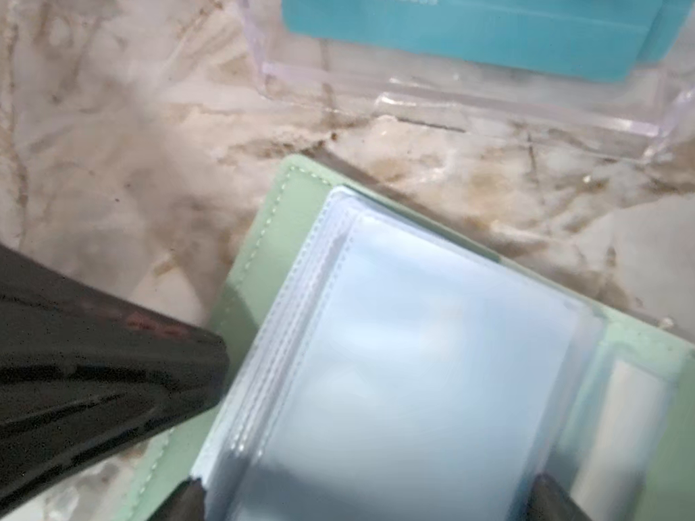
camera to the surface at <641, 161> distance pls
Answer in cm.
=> 10.8 centimetres
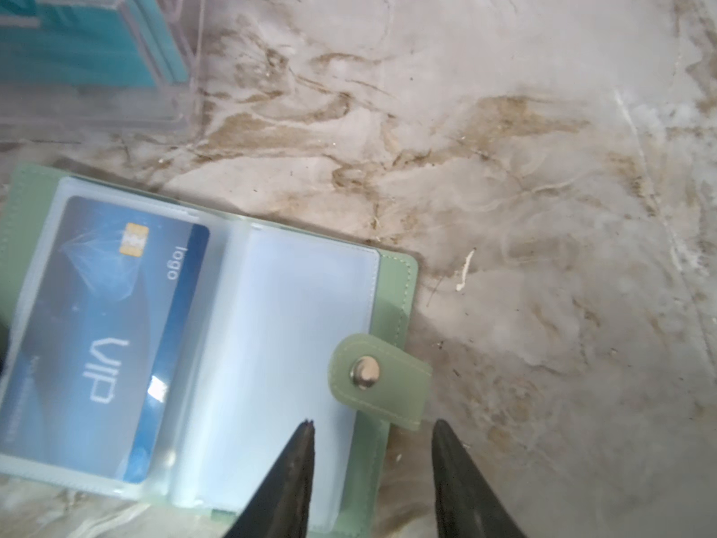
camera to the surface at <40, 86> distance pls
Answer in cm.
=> 13.2 centimetres
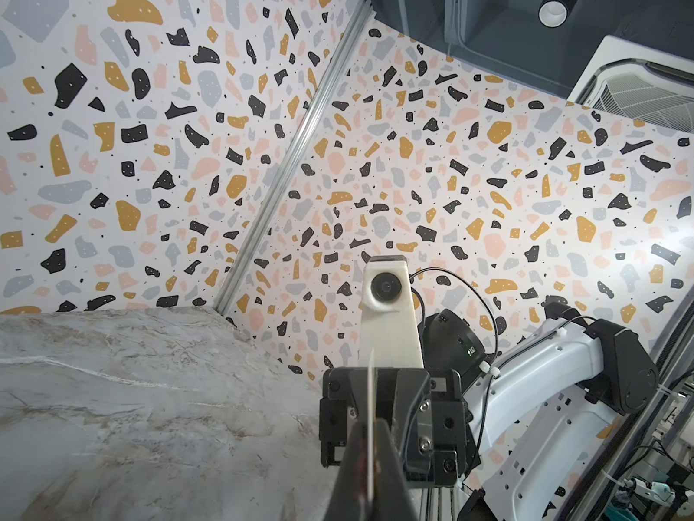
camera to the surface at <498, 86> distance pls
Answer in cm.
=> 78.2 centimetres
